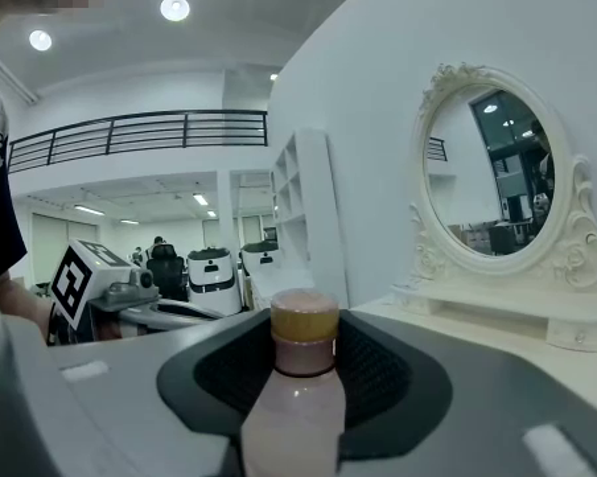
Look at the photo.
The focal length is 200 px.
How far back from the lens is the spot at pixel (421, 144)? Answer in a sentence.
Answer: From the viewpoint of this photo, the spot at pixel (421, 144) is 0.64 metres away.
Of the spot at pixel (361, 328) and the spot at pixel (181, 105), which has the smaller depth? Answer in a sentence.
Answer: Depth-wise, of the spot at pixel (361, 328) and the spot at pixel (181, 105), the nearer is the spot at pixel (361, 328).
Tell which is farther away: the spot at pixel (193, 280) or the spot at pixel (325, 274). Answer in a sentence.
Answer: Given the spot at pixel (193, 280) and the spot at pixel (325, 274), the farther one from the lens is the spot at pixel (193, 280).
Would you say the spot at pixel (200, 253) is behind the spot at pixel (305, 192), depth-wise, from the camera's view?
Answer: yes
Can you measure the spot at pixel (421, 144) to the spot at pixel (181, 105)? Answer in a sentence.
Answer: The spot at pixel (181, 105) lies at a distance from the spot at pixel (421, 144) of about 4.51 metres.
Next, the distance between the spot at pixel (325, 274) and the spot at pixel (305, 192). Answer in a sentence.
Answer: The spot at pixel (325, 274) and the spot at pixel (305, 192) sit about 0.59 metres from each other.
